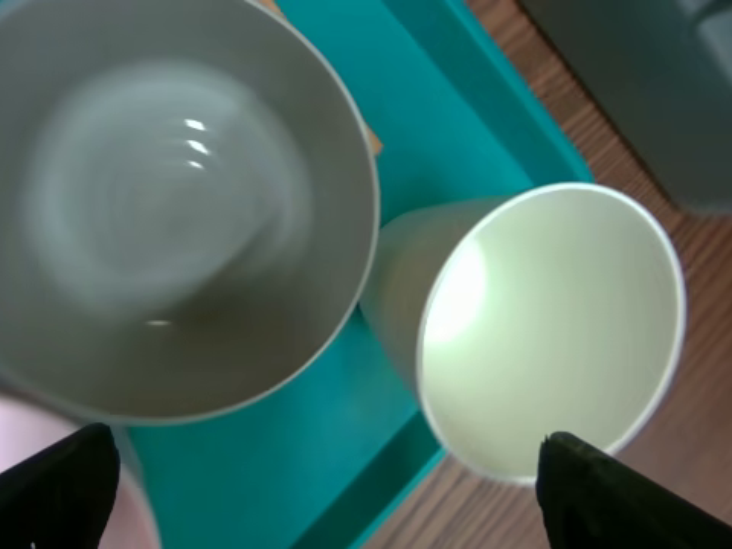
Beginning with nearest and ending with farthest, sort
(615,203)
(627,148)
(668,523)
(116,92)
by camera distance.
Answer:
(668,523) → (615,203) → (116,92) → (627,148)

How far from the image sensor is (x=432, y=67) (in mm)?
190

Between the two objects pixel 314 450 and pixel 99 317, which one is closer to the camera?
pixel 99 317

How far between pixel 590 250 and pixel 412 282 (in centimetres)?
5.8

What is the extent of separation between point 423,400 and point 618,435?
0.060 m

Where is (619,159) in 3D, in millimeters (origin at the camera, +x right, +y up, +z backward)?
(111, 51, -225)

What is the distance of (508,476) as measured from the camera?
0.126m

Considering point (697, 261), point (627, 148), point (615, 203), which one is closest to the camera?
point (615, 203)

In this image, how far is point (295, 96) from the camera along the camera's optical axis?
151mm

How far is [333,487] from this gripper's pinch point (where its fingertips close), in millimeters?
129

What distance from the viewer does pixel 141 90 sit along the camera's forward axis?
0.154 m

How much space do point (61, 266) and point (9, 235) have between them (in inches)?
0.75

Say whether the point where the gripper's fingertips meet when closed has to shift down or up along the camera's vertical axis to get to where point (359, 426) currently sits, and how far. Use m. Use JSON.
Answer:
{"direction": "down", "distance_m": 0.030}

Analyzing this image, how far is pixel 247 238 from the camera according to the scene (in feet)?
0.580

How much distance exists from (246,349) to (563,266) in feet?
0.349

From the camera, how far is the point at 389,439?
0.702 feet

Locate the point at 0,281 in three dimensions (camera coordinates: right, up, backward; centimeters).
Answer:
(-10.2, -0.2, -13.1)

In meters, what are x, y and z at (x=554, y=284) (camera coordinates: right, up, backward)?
(0.062, -0.003, -0.168)

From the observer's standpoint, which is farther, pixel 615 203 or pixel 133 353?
pixel 133 353

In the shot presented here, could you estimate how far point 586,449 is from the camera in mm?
86

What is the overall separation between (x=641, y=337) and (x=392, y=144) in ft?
0.349

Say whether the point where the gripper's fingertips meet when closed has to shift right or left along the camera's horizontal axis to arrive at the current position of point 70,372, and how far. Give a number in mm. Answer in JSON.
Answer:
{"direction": "left", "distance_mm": 76}

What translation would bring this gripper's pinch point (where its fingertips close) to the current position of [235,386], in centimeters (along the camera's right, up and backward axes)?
(-3.2, 0.0, -5.4)

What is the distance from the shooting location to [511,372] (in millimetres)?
172

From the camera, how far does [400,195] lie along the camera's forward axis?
19.5 centimetres

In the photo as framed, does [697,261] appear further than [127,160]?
Yes

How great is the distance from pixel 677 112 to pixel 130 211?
202 mm
